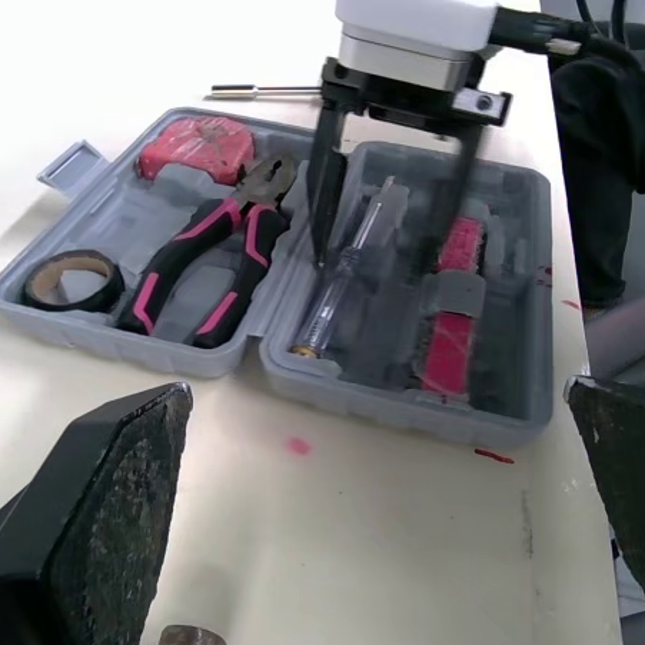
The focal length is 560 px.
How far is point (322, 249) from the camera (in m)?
0.267
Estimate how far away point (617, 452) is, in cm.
8.7
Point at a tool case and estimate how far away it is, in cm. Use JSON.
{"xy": [122, 215], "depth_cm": 30.5}
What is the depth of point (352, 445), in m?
0.226
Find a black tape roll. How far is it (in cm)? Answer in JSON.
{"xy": [43, 279], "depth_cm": 25.9}
